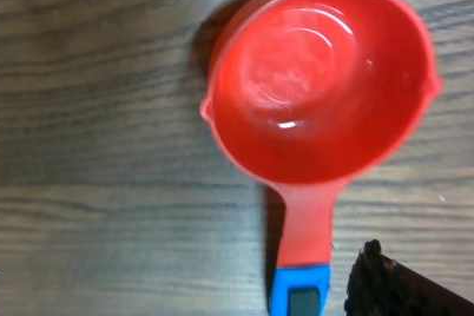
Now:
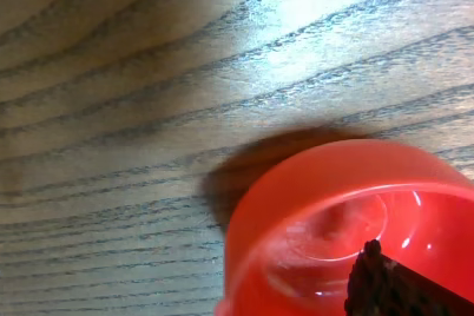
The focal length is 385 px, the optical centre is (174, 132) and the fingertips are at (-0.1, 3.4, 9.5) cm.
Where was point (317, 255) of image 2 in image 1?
[282, 97]
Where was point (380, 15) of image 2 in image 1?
out of view
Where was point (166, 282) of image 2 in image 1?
[168, 139]
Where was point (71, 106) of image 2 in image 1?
out of view
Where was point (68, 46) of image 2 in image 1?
out of view
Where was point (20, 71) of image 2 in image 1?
out of view
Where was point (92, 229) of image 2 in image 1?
[108, 93]
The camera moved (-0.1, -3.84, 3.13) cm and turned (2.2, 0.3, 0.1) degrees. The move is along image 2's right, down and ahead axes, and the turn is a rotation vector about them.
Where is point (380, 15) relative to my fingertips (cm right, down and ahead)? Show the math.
Match in image 1: out of view, so can't triangulate
Estimated depth: about 9.1 cm
Right of the camera = (x - centre x) * depth / focal length = (380 - 174) * 9.1 / 385 = 4.9 cm
Down from the camera = (y - centre y) * depth / focal length = (15 - 132) * 9.1 / 385 = -2.8 cm
Offset = (right, down, depth) - fingertips = (4.9, -2.8, 9.1) - (-0.1, 3.4, 9.5) = (5.0, -6.2, -0.4) cm
Between the fingers? no
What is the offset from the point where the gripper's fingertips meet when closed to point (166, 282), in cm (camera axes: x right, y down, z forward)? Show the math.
Match in image 1: (168, 139)
Lens distortion: small
With the camera's turn undone = (168, 139) rotated by (-2.2, -0.3, -0.1) degrees = (166, 154)
Shift in y = 154 - 282 = -128 px
Pixels from centre = 154 - 132 = 22 px
Depth = (focal length * move down - pixels from centre * move ahead) / shift = (385 * (-3.84) - 22 * 3.13) / (-128) = (-1478.4 - 68.86) / (-128) = -1547.26 / (-128) = 12.1 cm
Right of the camera = (x - centre x) * depth / focal length = (166 - 174) * 12.1 / 385 = -0.3 cm
Down from the camera = (y - centre y) * depth / focal length = (282 - 132) * 12.1 / 385 = 4.7 cm
Offset = (right, down, depth) - fingertips = (-0.3, 4.7, 12.1) - (-0.1, 3.4, 9.5) = (-0.2, 1.3, 2.6) cm
Between the fingers? no
